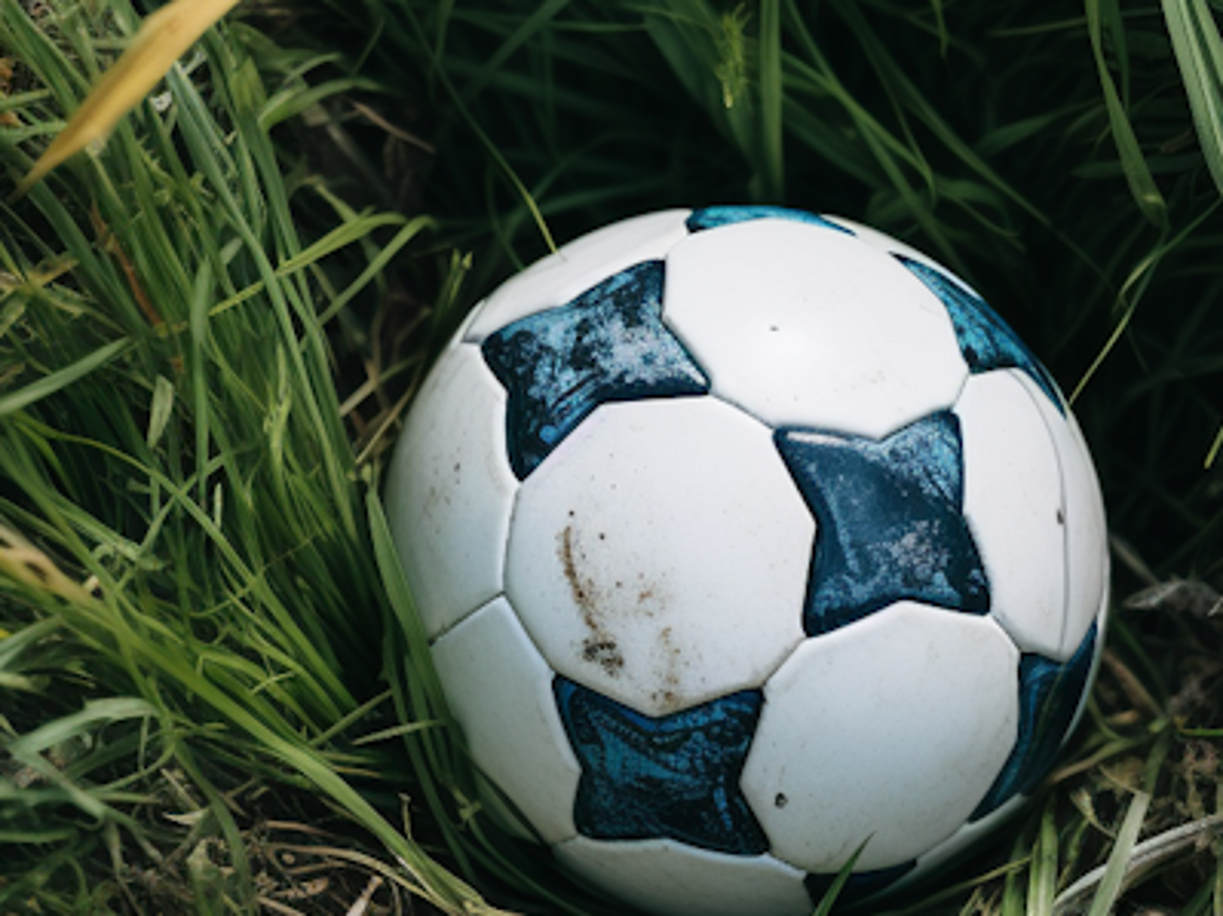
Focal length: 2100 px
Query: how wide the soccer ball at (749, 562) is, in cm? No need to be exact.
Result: 22
